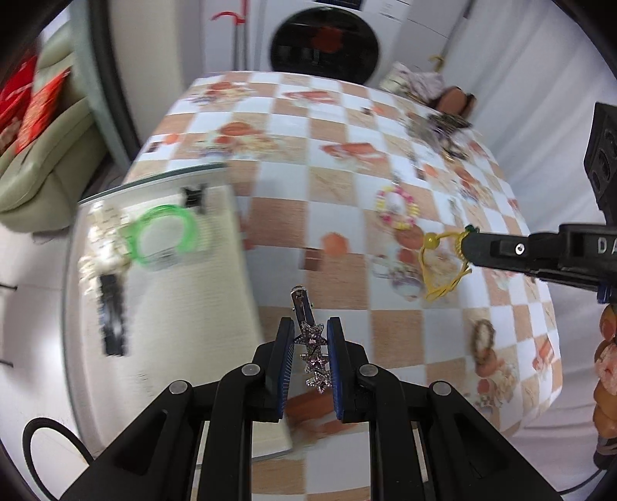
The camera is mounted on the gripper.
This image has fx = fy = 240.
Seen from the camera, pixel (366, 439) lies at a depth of 179 millimeters.
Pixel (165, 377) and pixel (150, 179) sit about 212 millimeters from each other.
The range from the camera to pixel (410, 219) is 295 millimeters.
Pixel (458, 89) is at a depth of 569 millimeters.
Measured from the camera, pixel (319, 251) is 252 millimeters away.
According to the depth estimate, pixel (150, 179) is 215 millimeters from the camera.
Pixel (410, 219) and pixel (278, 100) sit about 316 millimeters from each other.
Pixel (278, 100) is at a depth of 361 millimeters.
